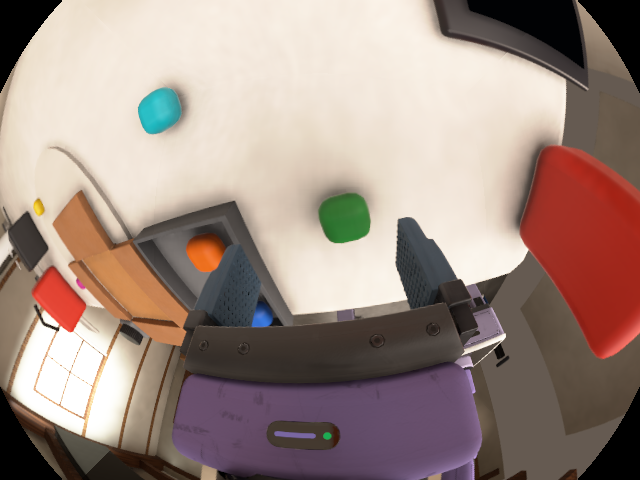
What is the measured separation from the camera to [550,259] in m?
0.12

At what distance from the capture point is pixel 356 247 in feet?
0.67

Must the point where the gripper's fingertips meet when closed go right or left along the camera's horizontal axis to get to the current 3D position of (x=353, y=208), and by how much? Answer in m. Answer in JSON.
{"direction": "right", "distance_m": 0.023}

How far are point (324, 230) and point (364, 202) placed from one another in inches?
1.48

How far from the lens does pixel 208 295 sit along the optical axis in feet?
0.30

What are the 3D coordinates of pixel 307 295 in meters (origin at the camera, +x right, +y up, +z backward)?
(-0.015, -0.068, -0.253)

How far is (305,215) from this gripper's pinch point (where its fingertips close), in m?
0.06

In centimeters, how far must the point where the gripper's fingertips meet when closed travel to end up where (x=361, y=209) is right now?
4.7

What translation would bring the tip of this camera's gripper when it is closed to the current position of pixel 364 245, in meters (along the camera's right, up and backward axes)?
(0.043, 0.004, -0.072)

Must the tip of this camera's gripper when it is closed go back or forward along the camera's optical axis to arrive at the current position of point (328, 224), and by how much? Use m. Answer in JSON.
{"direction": "forward", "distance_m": 0.025}

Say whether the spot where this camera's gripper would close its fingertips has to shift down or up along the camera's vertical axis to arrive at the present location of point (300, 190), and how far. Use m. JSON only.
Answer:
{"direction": "up", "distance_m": 0.049}

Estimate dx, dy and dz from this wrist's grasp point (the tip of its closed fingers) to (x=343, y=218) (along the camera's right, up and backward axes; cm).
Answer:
(1.6, 2.5, -2.1)

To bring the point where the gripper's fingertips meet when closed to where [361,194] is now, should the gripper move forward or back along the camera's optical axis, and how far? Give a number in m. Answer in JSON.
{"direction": "forward", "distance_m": 0.038}

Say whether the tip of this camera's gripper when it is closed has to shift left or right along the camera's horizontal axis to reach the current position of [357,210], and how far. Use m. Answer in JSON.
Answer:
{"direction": "right", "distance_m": 0.026}

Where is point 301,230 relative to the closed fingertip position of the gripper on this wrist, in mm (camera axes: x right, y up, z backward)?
(-18, 18, -61)

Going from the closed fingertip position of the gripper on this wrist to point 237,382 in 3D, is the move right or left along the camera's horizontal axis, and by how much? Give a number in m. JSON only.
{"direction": "left", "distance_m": 0.027}

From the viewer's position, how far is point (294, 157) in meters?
0.15

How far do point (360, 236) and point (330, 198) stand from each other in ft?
0.12

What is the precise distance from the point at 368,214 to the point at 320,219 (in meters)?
0.04

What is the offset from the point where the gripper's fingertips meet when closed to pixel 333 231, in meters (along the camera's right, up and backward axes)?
(0.009, 0.016, -0.028)
